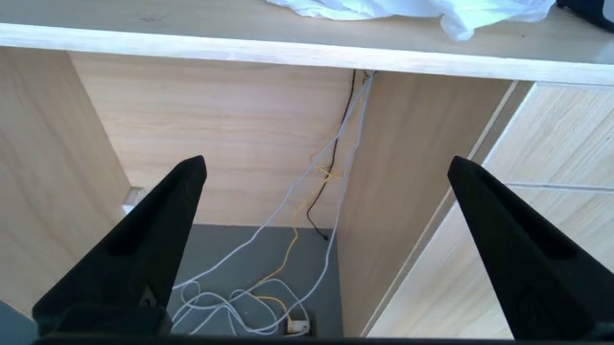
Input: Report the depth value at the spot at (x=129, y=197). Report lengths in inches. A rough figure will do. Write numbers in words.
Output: forty-six inches
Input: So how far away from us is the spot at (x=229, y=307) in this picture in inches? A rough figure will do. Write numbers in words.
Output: forty-six inches
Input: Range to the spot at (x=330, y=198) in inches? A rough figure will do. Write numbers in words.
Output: forty-nine inches
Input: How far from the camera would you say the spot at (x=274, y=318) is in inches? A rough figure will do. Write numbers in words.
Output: forty-six inches
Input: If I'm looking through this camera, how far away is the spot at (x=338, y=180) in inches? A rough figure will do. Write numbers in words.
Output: forty-six inches
